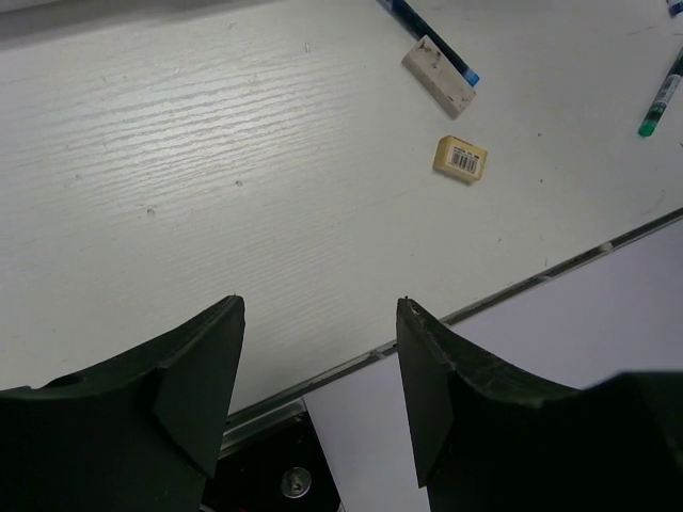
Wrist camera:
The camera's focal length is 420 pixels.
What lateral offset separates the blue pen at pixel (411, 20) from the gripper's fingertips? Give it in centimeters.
About 5.6 centimeters right.
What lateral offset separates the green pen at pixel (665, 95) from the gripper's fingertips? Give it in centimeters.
About 28.1 centimeters right.
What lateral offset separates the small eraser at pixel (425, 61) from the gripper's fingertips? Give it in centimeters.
About 6.5 centimeters right.
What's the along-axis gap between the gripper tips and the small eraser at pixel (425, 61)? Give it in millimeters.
Around 199 millimeters forward.
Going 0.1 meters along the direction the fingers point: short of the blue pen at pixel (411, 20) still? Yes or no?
yes
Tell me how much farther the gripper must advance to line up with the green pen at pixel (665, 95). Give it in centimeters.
24.6 centimeters forward.
